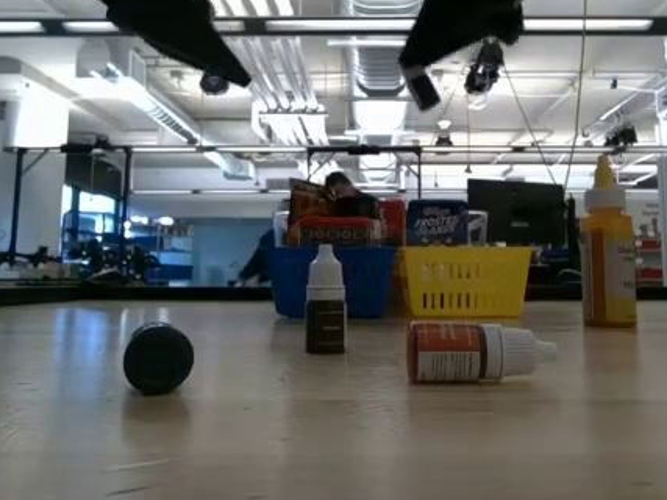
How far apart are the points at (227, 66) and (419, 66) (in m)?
0.15
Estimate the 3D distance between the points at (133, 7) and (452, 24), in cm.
21.2
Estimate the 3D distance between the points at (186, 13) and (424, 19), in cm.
16.6
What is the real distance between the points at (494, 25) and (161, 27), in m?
0.24
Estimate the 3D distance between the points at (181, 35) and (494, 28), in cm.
23.3
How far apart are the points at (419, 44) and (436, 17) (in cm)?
2.2
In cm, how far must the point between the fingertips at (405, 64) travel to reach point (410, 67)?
0.6
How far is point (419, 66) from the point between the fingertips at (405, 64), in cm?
1.1
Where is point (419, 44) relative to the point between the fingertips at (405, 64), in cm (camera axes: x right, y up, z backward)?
0.9, 1.0, 1.8
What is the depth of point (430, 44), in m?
0.38
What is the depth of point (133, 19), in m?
0.32
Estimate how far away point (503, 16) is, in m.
0.46
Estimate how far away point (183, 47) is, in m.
0.33
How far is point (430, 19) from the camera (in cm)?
37.6
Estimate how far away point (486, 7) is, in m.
0.36
